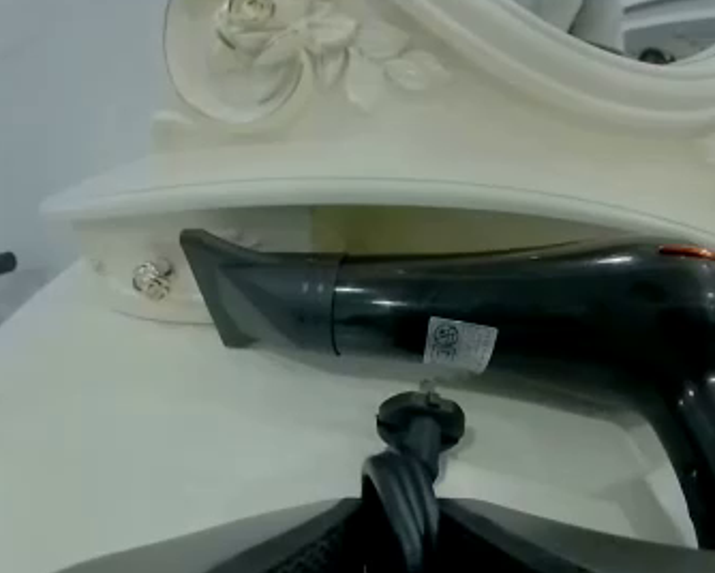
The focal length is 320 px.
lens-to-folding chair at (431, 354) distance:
Can't see any folding chair
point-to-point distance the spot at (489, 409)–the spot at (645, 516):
10.1 cm
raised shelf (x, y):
(412, 195)
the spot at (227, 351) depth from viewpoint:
18.2 cm
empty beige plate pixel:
Not visible
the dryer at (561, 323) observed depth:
10.5 cm
